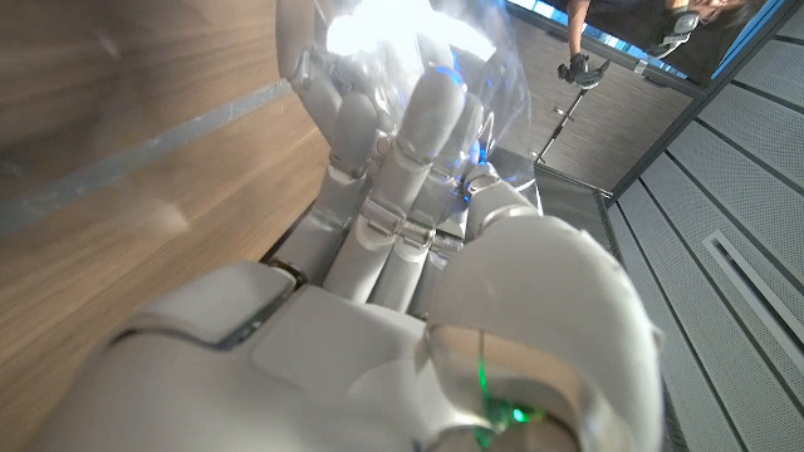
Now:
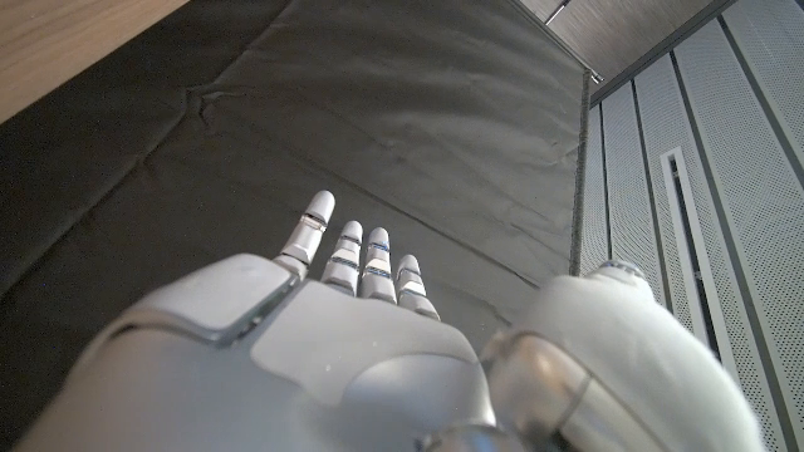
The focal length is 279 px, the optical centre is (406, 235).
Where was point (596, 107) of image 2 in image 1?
[613, 206]
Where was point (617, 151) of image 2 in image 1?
[653, 243]
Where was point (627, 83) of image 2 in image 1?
[637, 182]
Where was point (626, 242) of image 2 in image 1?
[709, 340]
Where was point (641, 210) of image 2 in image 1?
[709, 300]
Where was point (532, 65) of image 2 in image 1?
[545, 200]
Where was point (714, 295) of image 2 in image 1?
out of view
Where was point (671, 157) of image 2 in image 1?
[715, 241]
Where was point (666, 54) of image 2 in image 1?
[663, 154]
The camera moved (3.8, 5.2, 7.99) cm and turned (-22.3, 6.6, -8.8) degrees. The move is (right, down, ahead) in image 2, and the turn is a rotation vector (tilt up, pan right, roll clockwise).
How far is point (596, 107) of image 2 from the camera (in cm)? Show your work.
Match in image 1: (613, 206)
Lens distortion: small, but non-square pixels can throw off triangulation
Depth ≈ 217.3 cm
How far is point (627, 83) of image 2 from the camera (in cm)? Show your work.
Match in image 1: (637, 182)
Lens distortion: small, but non-square pixels can throw off triangulation
Depth ≈ 201.0 cm
